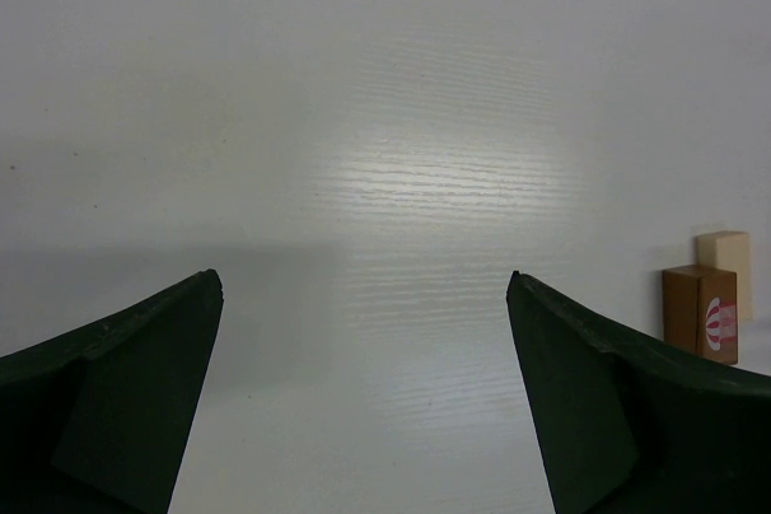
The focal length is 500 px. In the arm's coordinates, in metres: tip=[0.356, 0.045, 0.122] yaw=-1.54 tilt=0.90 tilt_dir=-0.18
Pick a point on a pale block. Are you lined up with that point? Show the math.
Pale block: at (724, 248)
Going straight down, the gripper lands at: (316, 260)
Error right in the image ~ 0.261 m
Error up in the image ~ 0.002 m
Image right, in the arm's axes = (cos(yaw), sin(yaw)) = (cos(-1.54), sin(-1.54)) = (0.031, -1.000)
Image up, in the arm's axes = (-sin(yaw), cos(yaw)) = (1.000, 0.031)
Move = error right * image right + error up * image up = 0.261 * (0.031, -1.000) + 0.002 * (1.000, 0.031) = (0.010, -0.261) m
Goal = tip + move = (0.356, 0.045) + (0.010, -0.261) = (0.366, -0.216) m
Length of the move = sqrt(0.010**2 + (-0.261)**2) = 0.261 m
Lined up (within 0.02 m)? 0.261 >= 0.02, so no
